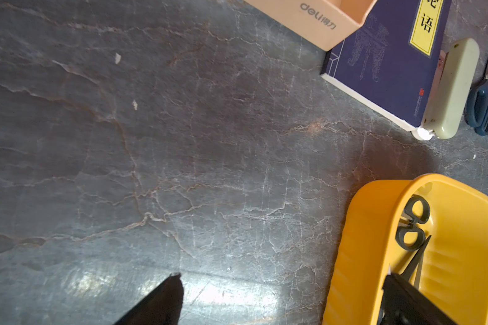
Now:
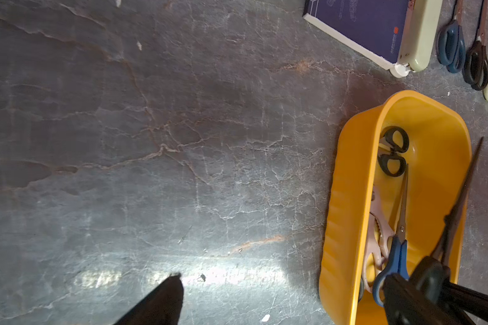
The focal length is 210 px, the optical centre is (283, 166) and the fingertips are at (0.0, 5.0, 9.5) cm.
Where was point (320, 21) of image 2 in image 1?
[339, 82]
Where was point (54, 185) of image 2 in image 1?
[15, 259]
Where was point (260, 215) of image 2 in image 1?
[250, 293]
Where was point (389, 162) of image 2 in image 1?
[406, 235]
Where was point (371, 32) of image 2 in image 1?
[394, 95]
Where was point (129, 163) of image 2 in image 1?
[106, 234]
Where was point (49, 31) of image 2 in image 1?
[36, 89]
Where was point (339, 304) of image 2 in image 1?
out of view
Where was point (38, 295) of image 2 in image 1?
out of view
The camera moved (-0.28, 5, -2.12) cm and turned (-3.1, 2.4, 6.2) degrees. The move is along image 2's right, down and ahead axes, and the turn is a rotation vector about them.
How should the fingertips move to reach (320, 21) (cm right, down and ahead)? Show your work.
Same point in image 1: (339, 82)
Lens distortion: small, but non-square pixels can throw off triangulation
Depth by eye ≈ 21.7 cm
Right of the camera ≈ 3.9 cm
Down from the camera ≈ -14.1 cm
From the fingertips = (right, down, depth) - fingertips = (3.9, -14.1, 21.7) - (0.0, 5.0, 9.5) = (3.9, -19.1, 12.2) cm
Between the fingers? no
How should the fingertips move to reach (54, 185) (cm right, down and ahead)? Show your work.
Same point in image 1: (15, 259)
Lens distortion: small
Without the rotation = (15, 259) rotated by (3.1, -2.4, -6.2) degrees = (10, 280)
Parallax in y = 280 - 185 = 95 px
Pixels from centre = 280 - 166 = 114 px
Depth = (focal length · move down - pixels from centre · move ahead) / parallax = (210 · 5 - 114 · (-2.12)) / 95 = (1050 - (-241.68)) / 95 = 1291.68 / 95 = 13.6 cm
Right of the camera = (x - centre x) · depth / focal length = (54 - 283) · 13.6 / 210 = -14.8 cm
Down from the camera = (y - centre y) · depth / focal length = (185 - 166) · 13.6 / 210 = 1.2 cm
From the fingertips = (right, down, depth) - fingertips = (-14.8, 1.2, 13.6) - (0.0, 5.0, 9.5) = (-14.8, -3.8, 4.1) cm
Between the fingers? no
